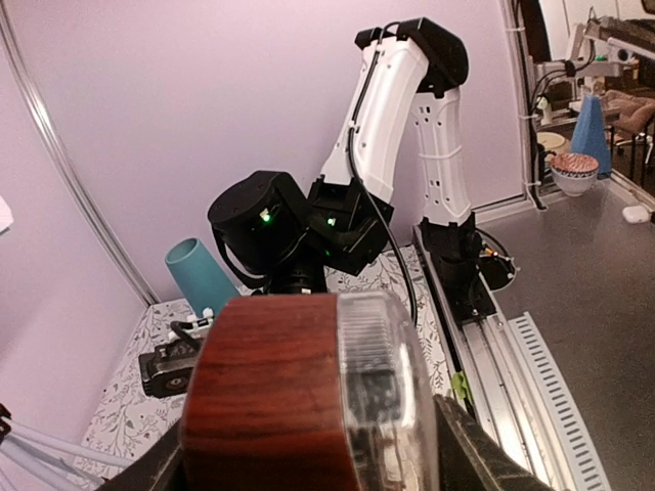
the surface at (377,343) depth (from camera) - 7.4 centimeters
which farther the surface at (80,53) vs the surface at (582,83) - the surface at (582,83)
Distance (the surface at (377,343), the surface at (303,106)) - 63.3 centimeters
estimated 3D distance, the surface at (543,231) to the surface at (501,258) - 13.0 centimeters
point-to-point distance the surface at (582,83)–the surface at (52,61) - 162.5 centimeters
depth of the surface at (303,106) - 63.9 centimeters
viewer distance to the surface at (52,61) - 55.8 centimeters
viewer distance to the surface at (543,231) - 61.3 centimeters
